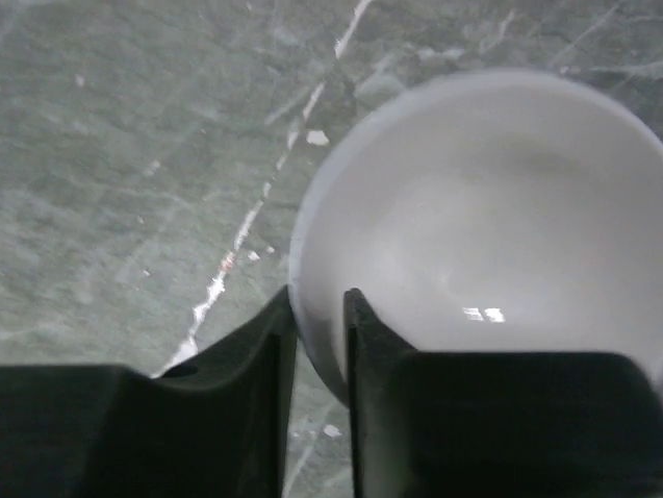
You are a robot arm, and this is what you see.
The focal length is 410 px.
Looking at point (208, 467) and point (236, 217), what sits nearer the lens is point (208, 467).
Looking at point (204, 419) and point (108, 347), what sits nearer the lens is point (204, 419).
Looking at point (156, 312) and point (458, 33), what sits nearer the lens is point (458, 33).
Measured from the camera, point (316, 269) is 0.136 m away.
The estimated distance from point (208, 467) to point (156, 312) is 0.159 m.
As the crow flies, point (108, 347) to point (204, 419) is 0.181 m.
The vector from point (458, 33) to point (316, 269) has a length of 0.113 m.
